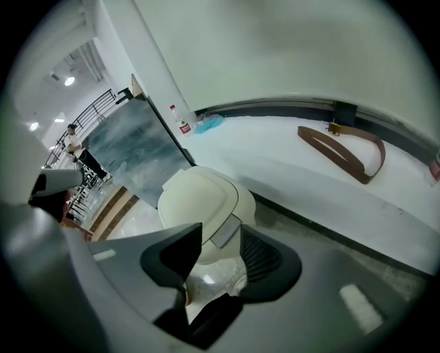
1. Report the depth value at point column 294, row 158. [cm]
24.8
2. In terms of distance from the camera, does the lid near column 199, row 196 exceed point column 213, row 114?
No.
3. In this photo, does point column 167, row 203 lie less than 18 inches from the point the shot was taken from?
Yes.
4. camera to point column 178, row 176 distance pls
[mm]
358
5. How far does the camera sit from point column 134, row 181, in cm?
61.9
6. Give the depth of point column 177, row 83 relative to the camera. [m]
0.560
